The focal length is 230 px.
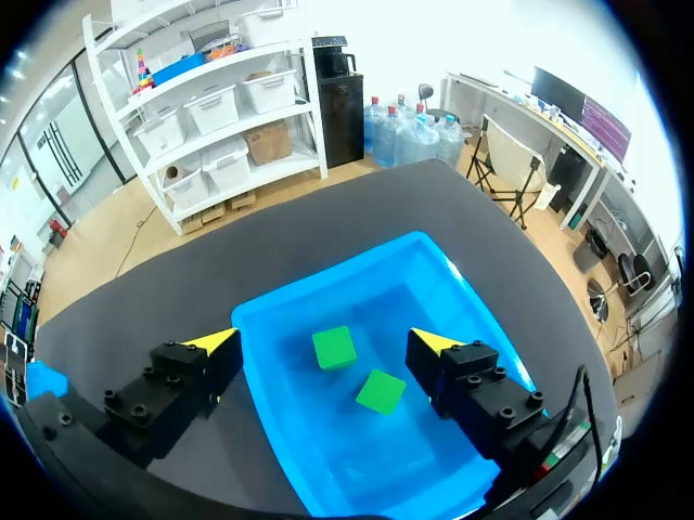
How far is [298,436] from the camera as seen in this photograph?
13.0cm

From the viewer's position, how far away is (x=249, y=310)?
153 mm

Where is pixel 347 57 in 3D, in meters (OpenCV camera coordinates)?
(0.098, -1.289, 1.106)

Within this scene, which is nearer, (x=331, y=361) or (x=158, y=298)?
(x=331, y=361)

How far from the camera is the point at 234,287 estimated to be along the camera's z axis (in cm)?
25.0

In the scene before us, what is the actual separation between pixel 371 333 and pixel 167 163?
4.441 feet

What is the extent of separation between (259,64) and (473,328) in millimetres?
1776

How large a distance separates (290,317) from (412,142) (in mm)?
1367

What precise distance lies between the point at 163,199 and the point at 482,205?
160.6cm

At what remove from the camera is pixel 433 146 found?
1204 mm

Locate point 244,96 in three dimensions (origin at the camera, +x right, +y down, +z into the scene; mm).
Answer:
(-539, -954, 1090)

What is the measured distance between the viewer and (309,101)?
113.1cm

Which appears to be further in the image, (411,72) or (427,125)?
(411,72)

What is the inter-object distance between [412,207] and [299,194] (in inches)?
49.47

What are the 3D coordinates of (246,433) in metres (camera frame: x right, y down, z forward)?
(-0.079, 0.168, 0.151)

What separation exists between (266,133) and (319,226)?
1.294 meters

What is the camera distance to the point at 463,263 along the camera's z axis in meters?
0.243

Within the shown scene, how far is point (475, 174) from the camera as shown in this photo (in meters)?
1.493

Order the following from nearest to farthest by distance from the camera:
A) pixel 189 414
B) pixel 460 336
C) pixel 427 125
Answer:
1. pixel 189 414
2. pixel 460 336
3. pixel 427 125

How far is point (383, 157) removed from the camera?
4.999 feet

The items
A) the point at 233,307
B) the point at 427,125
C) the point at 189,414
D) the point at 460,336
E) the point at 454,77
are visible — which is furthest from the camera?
the point at 454,77

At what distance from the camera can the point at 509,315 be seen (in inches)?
7.71

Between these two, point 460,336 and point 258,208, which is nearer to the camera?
point 460,336
